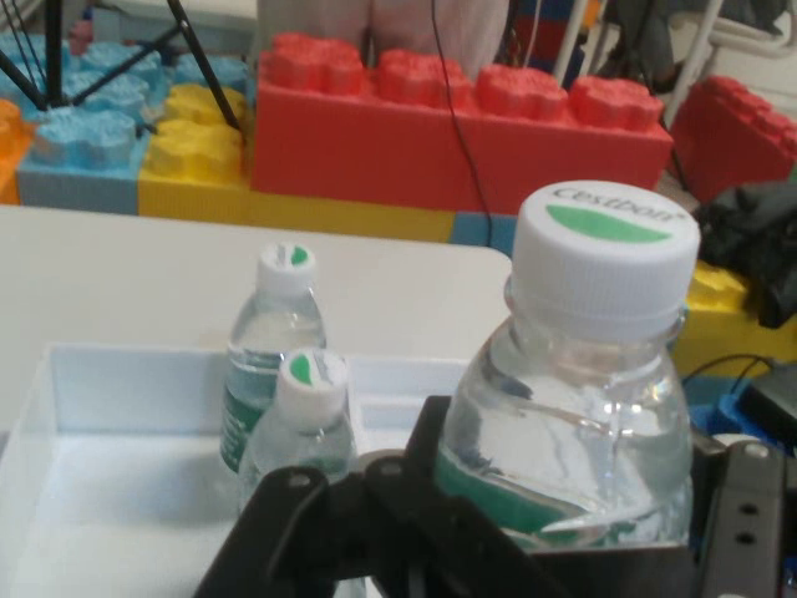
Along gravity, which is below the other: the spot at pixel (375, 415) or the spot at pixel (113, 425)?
The spot at pixel (113, 425) is lower.
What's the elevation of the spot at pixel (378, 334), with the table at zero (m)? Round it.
It's 0.00m up.
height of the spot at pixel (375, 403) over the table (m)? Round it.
It's 0.07m up.
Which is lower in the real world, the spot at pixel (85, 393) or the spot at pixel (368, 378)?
The spot at pixel (85, 393) is lower.
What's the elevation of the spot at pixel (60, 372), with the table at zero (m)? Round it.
It's 0.05m up.
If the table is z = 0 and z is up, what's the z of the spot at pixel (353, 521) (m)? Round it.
It's 0.28m up.
